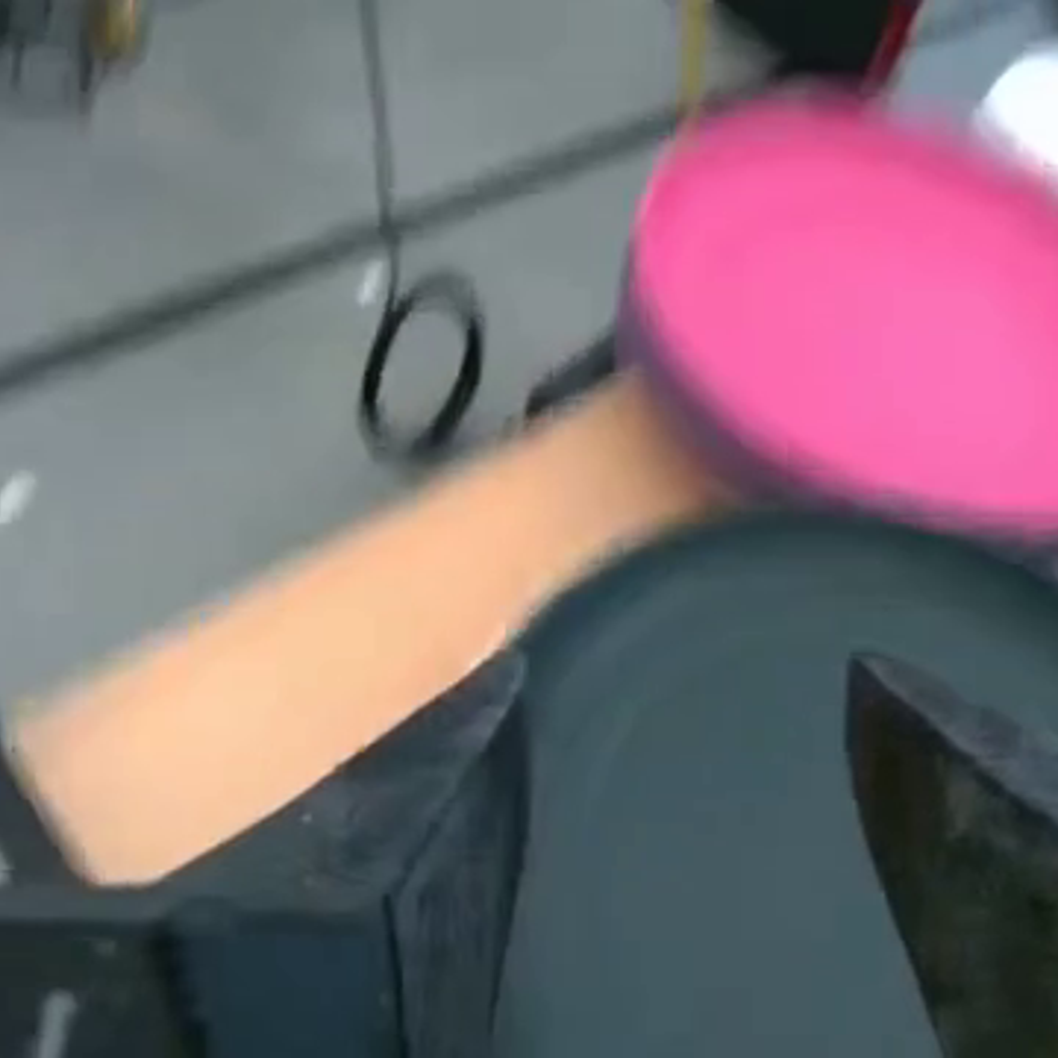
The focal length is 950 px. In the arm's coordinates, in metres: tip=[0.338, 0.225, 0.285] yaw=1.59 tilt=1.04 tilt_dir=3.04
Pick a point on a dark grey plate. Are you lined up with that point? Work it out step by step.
Dark grey plate: pixel (712, 656)
Spot straight below the gripper: (543, 984)
Offset right in the image ≈ 0.043 m
Offset up in the image ≈ 0.084 m
Image right, in the arm's axes = (cos(yaw), sin(yaw)) = (cos(1.59), sin(1.59)) = (-0.019, 1.000)
Image up, in the arm's axes = (-sin(yaw), cos(yaw)) = (-1.000, -0.019)
Move = offset right · image right + offset up · image up = 0.043 · (-0.019, 1.000) + 0.084 · (-1.000, -0.019) = (-0.085, 0.041) m
Goal = tip + move = (0.338, 0.225) + (-0.085, 0.041) = (0.253, 0.266) m
Distance to move = √((-0.085)² + 0.041²) = 0.094 m
Lined up (within 0.02 m)? 0.094 ≥ 0.02, so no
